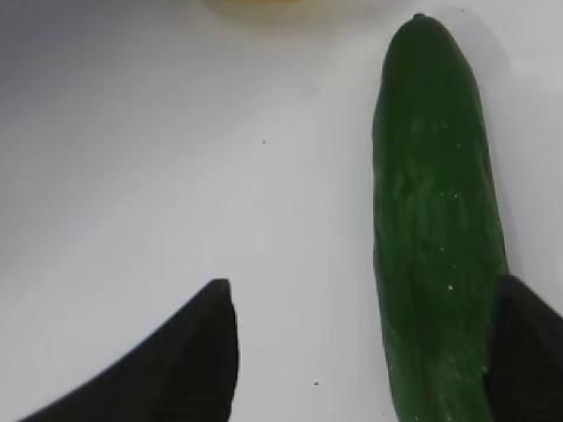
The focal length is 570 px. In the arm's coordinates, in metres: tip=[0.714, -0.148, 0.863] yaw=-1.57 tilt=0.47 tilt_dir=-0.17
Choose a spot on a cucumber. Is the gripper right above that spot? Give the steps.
Cucumber: pixel (439, 252)
Where the gripper would land: (336, 275)
Error right in the picture ≈ 0.026 m
Error up in the picture ≈ 0.011 m
Picture right, in the arm's axes = (cos(yaw), sin(yaw)) = (cos(-1.57), sin(-1.57)) = (0.001, -1.000)
Picture up, in the arm's axes = (-sin(yaw), cos(yaw)) = (1.000, 0.001)
Move = error right · picture right + error up · picture up = 0.026 · (0.001, -1.000) + 0.011 · (1.000, 0.001) = (0.011, -0.026) m
Goal = tip + move = (0.714, -0.148) + (0.011, -0.026) = (0.725, -0.174) m
Length of the move = √(0.011² + (-0.026)²) = 0.028 m
Lined up (within 0.02 m)? 0.028 ≥ 0.02, so no
